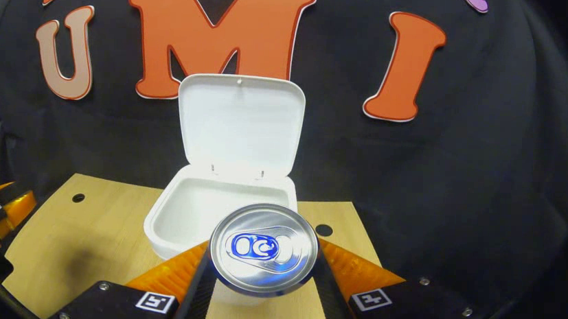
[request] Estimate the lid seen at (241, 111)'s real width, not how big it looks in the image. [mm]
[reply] Roughly 185 millimeters
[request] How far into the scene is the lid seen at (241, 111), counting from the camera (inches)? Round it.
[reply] Roughly 12 inches
